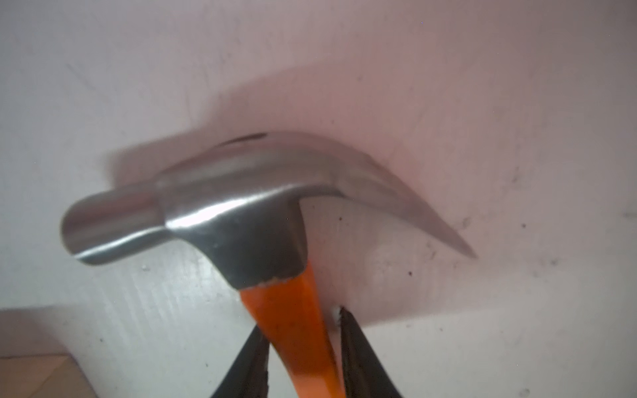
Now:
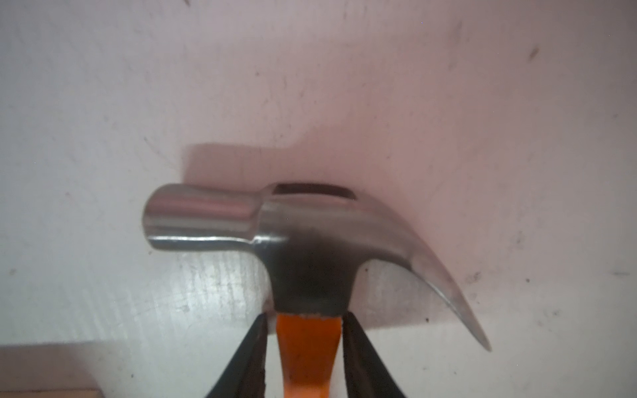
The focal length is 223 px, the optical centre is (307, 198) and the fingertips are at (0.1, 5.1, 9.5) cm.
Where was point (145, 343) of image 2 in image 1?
[109, 306]
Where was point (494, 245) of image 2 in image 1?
[486, 185]
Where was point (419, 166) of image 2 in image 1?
[396, 92]
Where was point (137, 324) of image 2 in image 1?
[98, 287]
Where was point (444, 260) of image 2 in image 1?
[431, 204]
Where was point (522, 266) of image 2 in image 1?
[519, 208]
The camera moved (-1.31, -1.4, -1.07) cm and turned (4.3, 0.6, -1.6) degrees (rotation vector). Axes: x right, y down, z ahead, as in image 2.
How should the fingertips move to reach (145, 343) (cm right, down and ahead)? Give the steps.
Match in image 1: (109, 306)
Lens distortion: small
Without the rotation = (109, 306) rotated by (-4.3, -0.6, 1.6) degrees = (93, 323)
Parallax in x = 93 - 145 = -52 px
Pixels from centre = 93 - 307 = -214 px
Depth = (focal length · move right - pixels from centre · move ahead) / parallax = (223 · (-1.31) - (-214) · (-1.07)) / (-52) = (-292.13 - 228.98) / (-52) = -521.11 / (-52) = 10.0 cm
Right of the camera ≈ -7.3 cm
Down from the camera ≈ 6.1 cm
Offset = (right, down, depth) - fingertips = (-7.3, 6.1, 10.0) - (0.1, 5.1, 9.5) = (-7.4, 1.0, 0.5) cm
Is that point where the fingertips would close? no
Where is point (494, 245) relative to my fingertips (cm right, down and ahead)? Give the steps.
Match in image 1: (486, 185)
Lens distortion: small, but non-square pixels can throw off triangulation
Depth by eye ≈ 8.8 cm
Right of the camera ≈ 7.4 cm
Down from the camera ≈ 1.7 cm
Offset = (right, down, depth) - fingertips = (7.4, 1.7, 8.8) - (0.1, 5.1, 9.5) = (7.3, -3.4, -0.7) cm
Is that point where the fingertips would close? no
